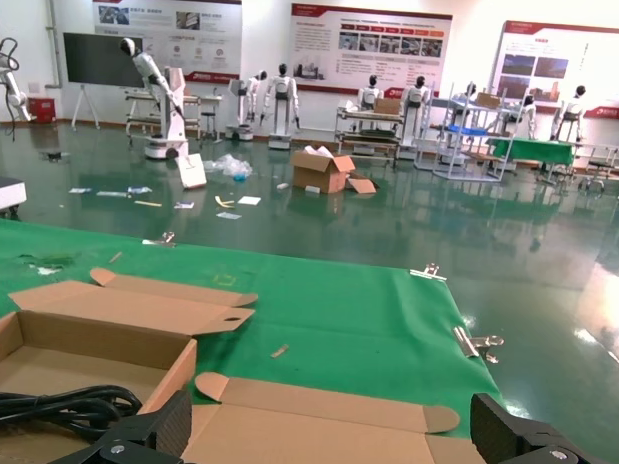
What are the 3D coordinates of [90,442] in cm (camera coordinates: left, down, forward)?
(21.8, 21.0, 38.3)

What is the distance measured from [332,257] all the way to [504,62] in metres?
4.817

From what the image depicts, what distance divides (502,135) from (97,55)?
6.135m

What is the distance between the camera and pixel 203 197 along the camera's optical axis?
402.2cm

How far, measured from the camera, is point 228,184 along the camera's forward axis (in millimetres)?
4561

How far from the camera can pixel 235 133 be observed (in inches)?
249.32

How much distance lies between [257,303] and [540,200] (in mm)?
5069

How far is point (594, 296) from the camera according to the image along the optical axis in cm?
249.8

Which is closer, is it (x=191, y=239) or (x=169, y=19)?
(x=191, y=239)

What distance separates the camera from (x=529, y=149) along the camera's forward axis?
5157mm

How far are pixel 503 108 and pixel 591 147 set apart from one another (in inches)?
60.42

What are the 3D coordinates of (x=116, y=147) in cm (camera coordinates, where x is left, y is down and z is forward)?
(281.9, -123.4, 568.6)

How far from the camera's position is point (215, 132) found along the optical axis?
623.8 centimetres

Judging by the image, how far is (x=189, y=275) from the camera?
2.492ft

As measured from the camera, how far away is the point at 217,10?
588.7 centimetres

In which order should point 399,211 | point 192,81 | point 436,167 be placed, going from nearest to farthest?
point 399,211 → point 436,167 → point 192,81

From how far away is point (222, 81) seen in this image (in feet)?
20.284

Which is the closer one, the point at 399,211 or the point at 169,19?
the point at 399,211

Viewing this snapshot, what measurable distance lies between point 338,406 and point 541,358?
1732mm

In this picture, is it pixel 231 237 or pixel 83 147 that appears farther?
pixel 83 147

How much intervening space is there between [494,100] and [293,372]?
5988 mm

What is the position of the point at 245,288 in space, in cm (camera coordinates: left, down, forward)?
(12.0, 10.6, 73.4)

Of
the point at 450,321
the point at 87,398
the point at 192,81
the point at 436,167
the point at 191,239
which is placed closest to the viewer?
the point at 87,398
